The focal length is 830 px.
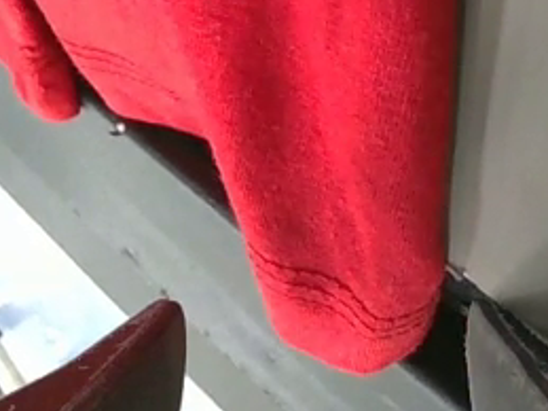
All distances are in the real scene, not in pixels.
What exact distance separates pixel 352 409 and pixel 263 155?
3.46 inches

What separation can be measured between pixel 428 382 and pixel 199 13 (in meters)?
0.085

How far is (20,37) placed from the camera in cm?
20.8

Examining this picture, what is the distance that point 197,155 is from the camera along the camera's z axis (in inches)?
8.00

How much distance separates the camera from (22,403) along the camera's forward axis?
0.097 meters

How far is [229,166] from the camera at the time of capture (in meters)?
0.144

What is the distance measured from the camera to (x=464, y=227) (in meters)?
0.125

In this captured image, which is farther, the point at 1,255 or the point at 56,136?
the point at 1,255

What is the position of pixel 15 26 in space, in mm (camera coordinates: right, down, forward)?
(-62, -43, 204)

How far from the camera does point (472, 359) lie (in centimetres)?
14.1

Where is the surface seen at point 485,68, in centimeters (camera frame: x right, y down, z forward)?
(2.6, -1.7, 10.1)

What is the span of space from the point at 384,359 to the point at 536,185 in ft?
0.187

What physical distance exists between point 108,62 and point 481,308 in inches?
4.22

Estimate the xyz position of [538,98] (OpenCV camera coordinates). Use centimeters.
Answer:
(3.2, -1.3, 9.7)

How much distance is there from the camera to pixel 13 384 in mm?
825

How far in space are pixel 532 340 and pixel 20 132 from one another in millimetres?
216

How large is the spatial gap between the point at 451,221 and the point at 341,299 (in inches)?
1.17

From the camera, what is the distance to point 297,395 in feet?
0.738

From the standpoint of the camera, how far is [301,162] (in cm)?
13.6
